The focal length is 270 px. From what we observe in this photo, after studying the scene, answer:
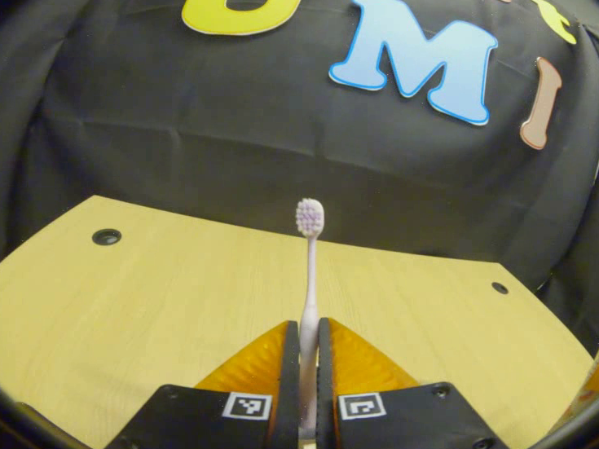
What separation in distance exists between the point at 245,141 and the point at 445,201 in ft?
1.57

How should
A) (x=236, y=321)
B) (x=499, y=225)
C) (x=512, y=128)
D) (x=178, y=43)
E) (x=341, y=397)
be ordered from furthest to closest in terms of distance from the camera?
(x=499, y=225) > (x=512, y=128) > (x=178, y=43) > (x=236, y=321) > (x=341, y=397)

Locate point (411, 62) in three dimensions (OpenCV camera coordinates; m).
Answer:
(0.232, -0.380, 0.405)

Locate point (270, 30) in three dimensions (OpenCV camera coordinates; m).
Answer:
(-0.059, -0.424, 0.369)

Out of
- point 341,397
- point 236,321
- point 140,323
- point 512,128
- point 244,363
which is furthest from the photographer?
point 512,128

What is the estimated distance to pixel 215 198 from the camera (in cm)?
53.8

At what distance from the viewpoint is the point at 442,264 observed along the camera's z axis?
58.3 cm

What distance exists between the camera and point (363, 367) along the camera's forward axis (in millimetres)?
88

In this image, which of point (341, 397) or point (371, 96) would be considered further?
point (371, 96)

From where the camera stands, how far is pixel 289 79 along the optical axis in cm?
42.8

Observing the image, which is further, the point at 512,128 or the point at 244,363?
the point at 512,128

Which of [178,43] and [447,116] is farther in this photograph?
[447,116]

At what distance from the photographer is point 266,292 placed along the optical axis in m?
0.37

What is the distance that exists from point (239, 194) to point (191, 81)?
29.4 centimetres

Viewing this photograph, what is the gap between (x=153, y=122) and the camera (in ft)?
1.49

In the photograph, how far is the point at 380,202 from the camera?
552mm

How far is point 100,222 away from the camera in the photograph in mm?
404

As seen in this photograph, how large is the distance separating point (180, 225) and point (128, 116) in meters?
0.31

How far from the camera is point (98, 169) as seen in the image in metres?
0.49

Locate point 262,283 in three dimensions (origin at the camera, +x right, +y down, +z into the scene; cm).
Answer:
(-5.7, 10.1, 38.4)

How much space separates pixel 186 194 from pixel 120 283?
0.976 ft

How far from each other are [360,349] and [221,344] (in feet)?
0.70

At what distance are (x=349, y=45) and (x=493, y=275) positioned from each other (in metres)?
0.74
